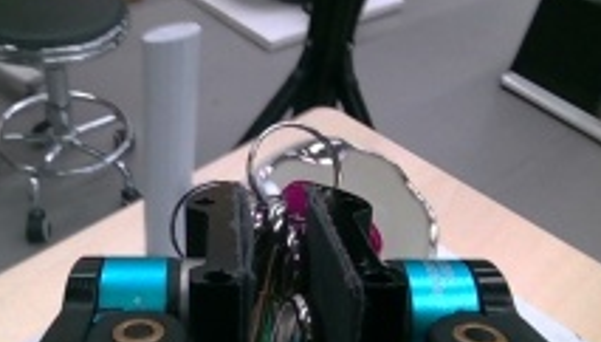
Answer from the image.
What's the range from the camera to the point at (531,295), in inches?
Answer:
Approximately 20.9 in.
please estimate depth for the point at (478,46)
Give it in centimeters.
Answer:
Approximately 237.6 cm.
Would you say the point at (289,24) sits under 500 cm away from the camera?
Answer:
Yes.
